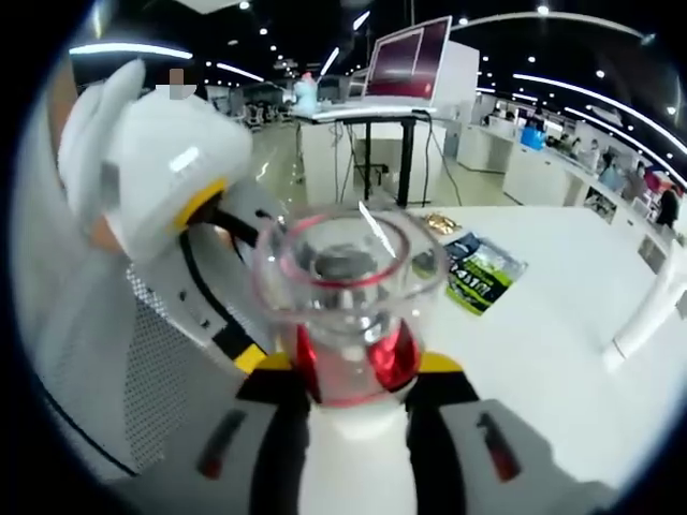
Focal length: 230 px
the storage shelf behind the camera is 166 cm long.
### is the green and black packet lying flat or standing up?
it's lying flat on the table.

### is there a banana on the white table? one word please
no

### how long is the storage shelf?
166 cm

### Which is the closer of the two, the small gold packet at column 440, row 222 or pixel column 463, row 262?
Pixel column 463, row 262

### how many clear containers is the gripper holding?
the gripper is holding one clear container.

